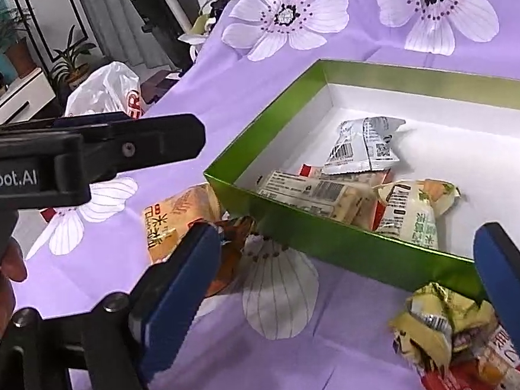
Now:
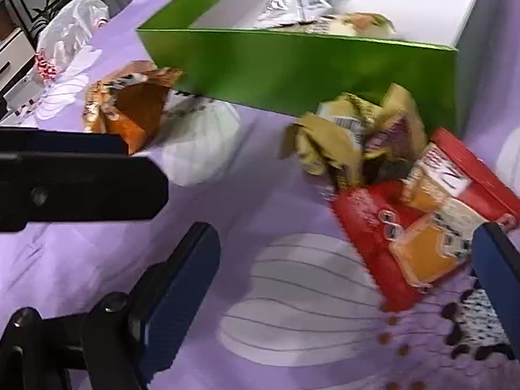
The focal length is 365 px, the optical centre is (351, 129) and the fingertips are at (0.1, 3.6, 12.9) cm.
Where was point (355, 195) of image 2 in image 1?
[443, 376]
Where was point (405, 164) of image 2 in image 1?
[480, 347]
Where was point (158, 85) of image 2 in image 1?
[235, 241]
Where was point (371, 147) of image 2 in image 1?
[458, 343]
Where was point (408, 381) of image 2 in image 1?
out of view
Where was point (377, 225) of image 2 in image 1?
out of view
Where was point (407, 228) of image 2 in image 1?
out of view
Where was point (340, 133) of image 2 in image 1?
[437, 339]
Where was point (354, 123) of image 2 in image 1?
[444, 323]
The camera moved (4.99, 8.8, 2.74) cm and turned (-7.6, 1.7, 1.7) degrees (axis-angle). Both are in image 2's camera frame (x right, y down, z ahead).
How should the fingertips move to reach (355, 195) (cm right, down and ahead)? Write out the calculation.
Same point in image 1: (443, 376)
Lens distortion: too large to triangulate
Depth by eye ≈ 16.4 cm
Right of the camera = (x − centre x) × depth / focal length = (355 − 351) × 16.4 / 365 = 0.2 cm
Down from the camera = (y − centre y) × depth / focal length = (195 − 129) × 16.4 / 365 = 3.0 cm
Offset = (right, down, depth) − fingertips = (0.2, 3.0, 16.4) − (0.1, 3.6, 12.9) = (0.1, -0.6, 3.5) cm
Between the fingers? no
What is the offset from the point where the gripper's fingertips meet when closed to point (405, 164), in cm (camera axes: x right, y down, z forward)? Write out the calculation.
Same point in image 1: (480, 347)
Lens distortion: too large to triangulate
Depth by eye ≈ 17.7 cm
Right of the camera = (x − centre x) × depth / focal length = (405 − 351) × 17.7 / 365 = 2.6 cm
Down from the camera = (y − centre y) × depth / focal length = (164 − 129) × 17.7 / 365 = 1.7 cm
Offset = (right, down, depth) − fingertips = (2.6, 1.7, 17.7) − (0.1, 3.6, 12.9) = (2.5, -1.9, 4.8) cm
Between the fingers? no
